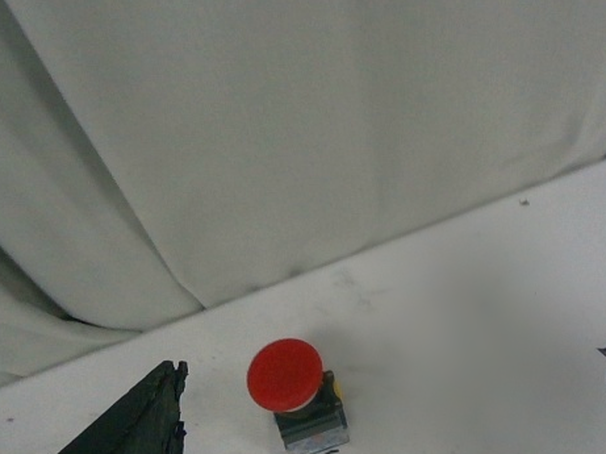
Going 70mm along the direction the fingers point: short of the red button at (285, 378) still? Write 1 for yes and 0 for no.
1
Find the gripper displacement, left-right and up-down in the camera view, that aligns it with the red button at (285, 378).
30mm left and 110mm down.
